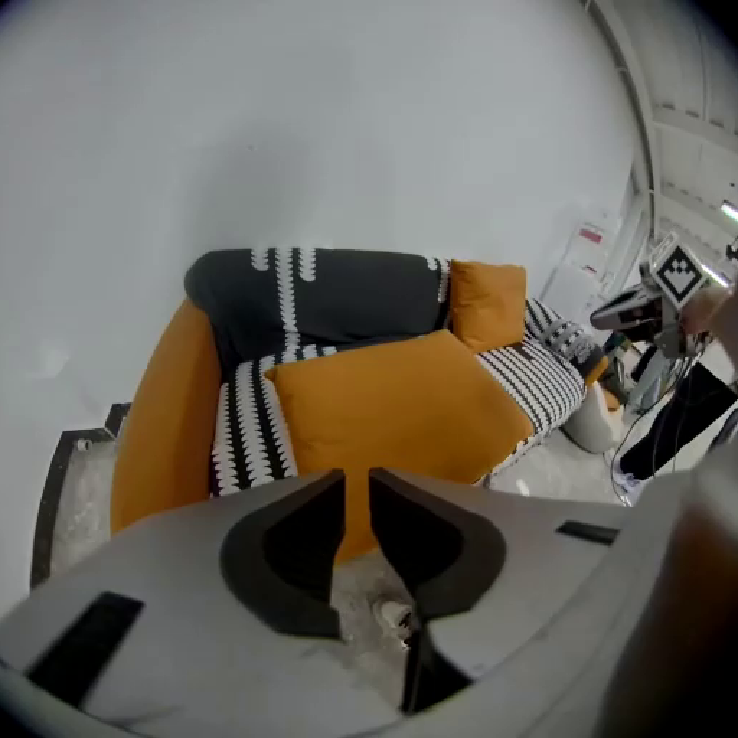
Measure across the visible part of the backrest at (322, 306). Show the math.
Real span: about 29.9 cm
Edges: (311, 249), (331, 345)
Span in the image = sqrt((331 - 311)^2 + (345 - 249)^2) = 98 px
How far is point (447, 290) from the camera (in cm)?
77.1
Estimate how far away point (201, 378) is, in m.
0.393
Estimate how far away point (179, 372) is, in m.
0.333
